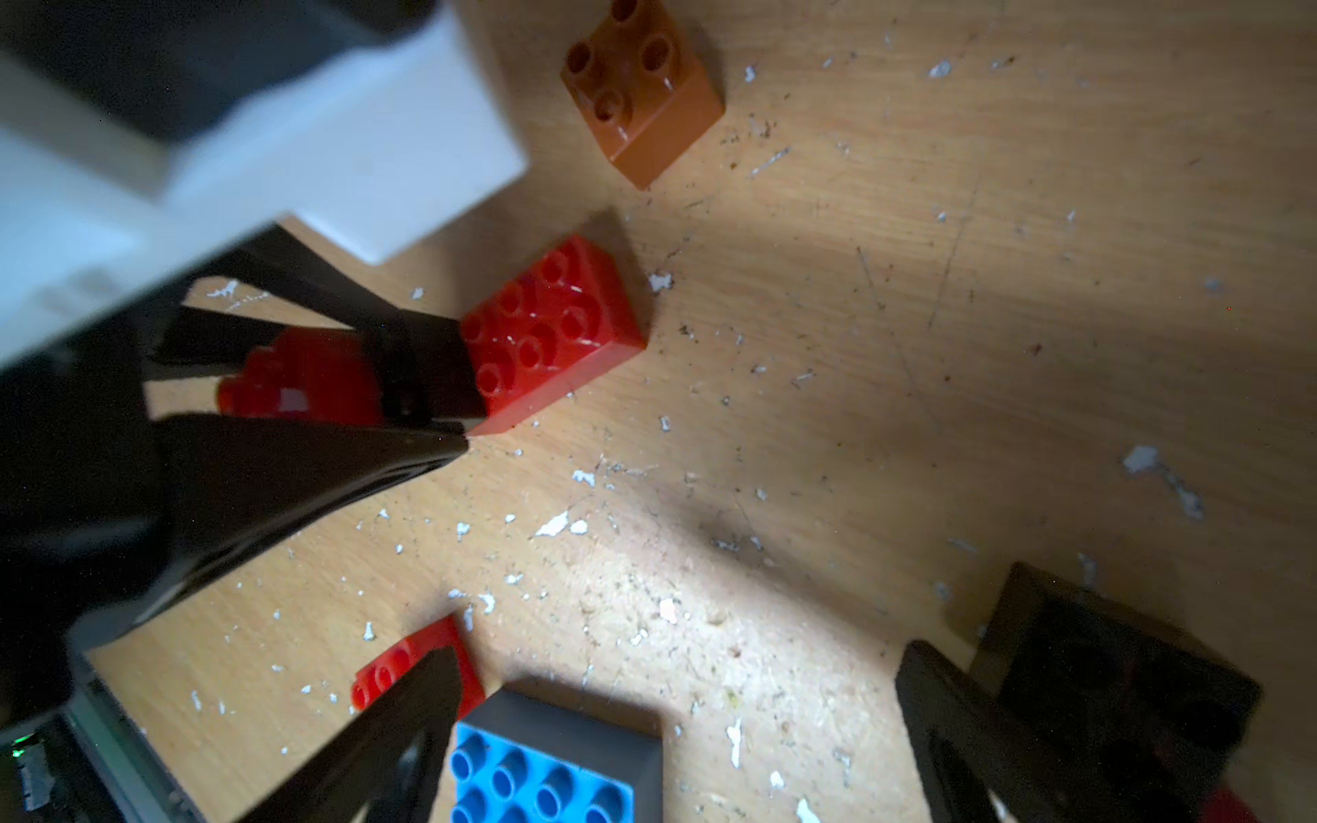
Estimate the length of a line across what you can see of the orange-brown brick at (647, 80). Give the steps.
Physical size: about 3.2 cm
Endpoints: (587, 125), (694, 47)
Apparent size = sqrt((694 - 587)^2 + (125 - 47)^2) = 132 px
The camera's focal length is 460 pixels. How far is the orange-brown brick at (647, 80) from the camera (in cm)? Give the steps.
Distance = focal length * physical size / apparent size = 460 * 3.2 / 132 = 11.2 cm
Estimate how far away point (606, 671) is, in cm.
14.5
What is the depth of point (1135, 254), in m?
0.095
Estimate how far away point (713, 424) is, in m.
0.131
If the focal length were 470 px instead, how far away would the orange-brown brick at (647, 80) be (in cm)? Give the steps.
Distance = focal length * physical size / apparent size = 470 * 3.2 / 132 = 11.4 cm
